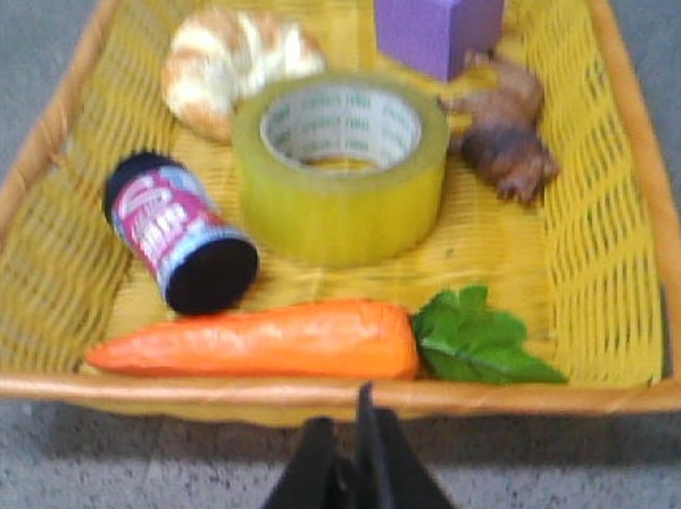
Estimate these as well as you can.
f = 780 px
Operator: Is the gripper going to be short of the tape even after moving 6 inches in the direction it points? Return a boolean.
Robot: True
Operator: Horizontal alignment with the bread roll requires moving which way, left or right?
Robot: left
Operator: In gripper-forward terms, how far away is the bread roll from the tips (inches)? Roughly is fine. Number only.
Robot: 15
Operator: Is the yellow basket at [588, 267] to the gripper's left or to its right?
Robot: right
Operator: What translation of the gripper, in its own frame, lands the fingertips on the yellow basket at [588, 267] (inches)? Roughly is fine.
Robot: right: 4, then down: 2, then forward: 9
